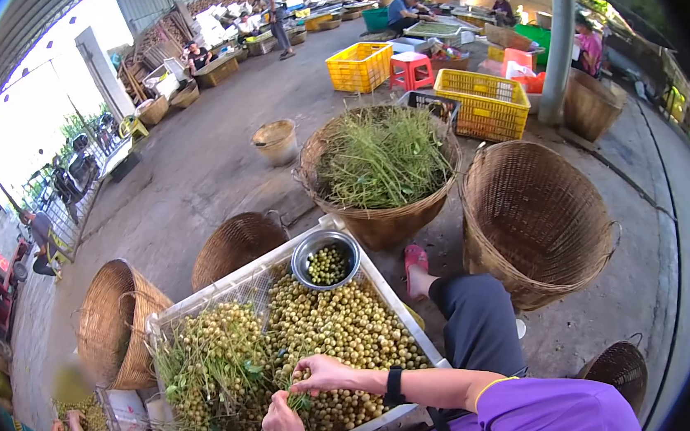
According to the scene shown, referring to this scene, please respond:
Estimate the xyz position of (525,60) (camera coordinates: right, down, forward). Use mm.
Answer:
(1394, -1171, 1292)

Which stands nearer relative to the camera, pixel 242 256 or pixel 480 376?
pixel 480 376

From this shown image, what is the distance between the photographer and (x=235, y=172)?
5.459ft

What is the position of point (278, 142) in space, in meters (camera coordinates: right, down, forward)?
(-0.391, -0.434, 1.427)

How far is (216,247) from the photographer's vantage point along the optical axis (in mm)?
1099

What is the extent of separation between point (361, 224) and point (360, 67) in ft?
4.97

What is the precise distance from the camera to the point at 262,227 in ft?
3.81

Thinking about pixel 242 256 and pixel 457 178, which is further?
pixel 242 256

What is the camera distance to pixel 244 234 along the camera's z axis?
3.895 ft

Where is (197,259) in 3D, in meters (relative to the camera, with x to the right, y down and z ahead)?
(-0.697, 0.212, 1.048)

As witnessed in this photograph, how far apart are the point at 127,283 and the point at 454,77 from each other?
2340 mm

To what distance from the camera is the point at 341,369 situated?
0.39 m

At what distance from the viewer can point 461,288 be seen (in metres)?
0.56

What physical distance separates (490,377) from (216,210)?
1610mm

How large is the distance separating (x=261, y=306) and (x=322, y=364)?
1.144ft

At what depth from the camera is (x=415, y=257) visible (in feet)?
3.21

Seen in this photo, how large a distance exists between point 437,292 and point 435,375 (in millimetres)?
402

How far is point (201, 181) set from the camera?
1.77m

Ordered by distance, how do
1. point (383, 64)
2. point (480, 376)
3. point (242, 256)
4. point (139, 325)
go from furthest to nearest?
point (383, 64)
point (242, 256)
point (139, 325)
point (480, 376)

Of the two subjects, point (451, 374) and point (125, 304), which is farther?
point (125, 304)

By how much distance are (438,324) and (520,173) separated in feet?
2.22

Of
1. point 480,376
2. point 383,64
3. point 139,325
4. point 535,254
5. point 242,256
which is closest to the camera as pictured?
point 480,376

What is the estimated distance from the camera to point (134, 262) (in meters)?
1.43
